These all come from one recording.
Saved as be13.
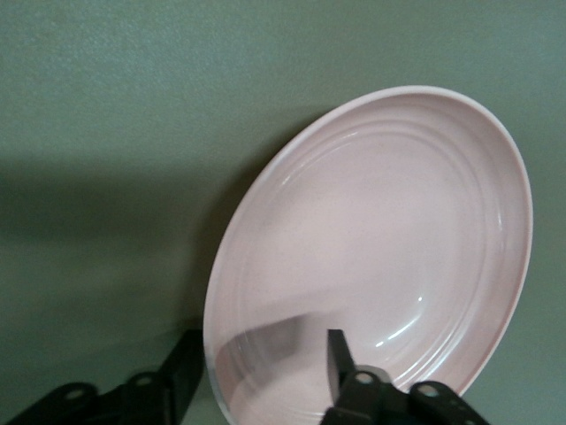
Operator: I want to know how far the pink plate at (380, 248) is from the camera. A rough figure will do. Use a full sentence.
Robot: The distance from the camera to the pink plate at (380, 248) is 186 mm.
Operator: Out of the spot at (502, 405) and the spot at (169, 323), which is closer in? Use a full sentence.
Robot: Of the spot at (502, 405) and the spot at (169, 323), the shallower in depth is the spot at (169, 323).
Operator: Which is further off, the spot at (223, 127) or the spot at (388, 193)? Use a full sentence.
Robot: In this photo, of the spot at (223, 127) and the spot at (388, 193), the more distant one is the spot at (388, 193).
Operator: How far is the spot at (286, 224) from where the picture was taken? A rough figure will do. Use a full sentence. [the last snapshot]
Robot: The camera sees the spot at (286, 224) at a depth of 158 mm.
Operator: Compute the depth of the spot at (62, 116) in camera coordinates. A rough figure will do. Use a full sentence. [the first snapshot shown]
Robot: The camera is separated from the spot at (62, 116) by 116 mm.
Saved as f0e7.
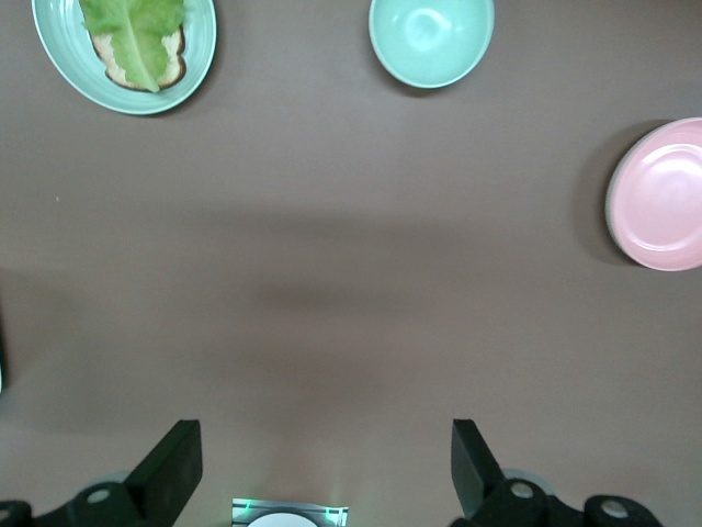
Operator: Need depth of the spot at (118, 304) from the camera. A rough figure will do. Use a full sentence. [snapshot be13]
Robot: Measured from the camera, the spot at (118, 304) is 138 mm away.
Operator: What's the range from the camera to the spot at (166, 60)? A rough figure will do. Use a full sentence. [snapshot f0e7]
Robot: The camera is separated from the spot at (166, 60) by 490 mm.
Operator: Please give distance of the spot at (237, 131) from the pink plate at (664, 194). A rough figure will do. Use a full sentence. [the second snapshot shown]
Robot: distance from the spot at (237, 131) to the pink plate at (664, 194) is roughly 571 mm
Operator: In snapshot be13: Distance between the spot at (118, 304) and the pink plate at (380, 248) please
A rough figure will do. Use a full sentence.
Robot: Going straight from the spot at (118, 304) to the pink plate at (380, 248) covers 130 mm.
